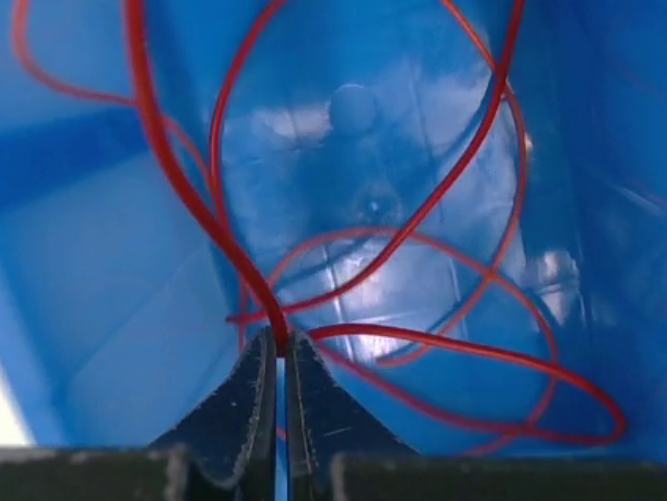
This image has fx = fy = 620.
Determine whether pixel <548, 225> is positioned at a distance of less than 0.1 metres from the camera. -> nope
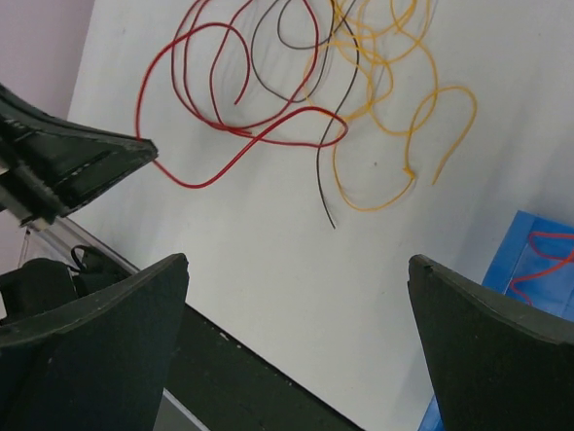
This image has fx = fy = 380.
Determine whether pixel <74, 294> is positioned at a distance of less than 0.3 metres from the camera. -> nope
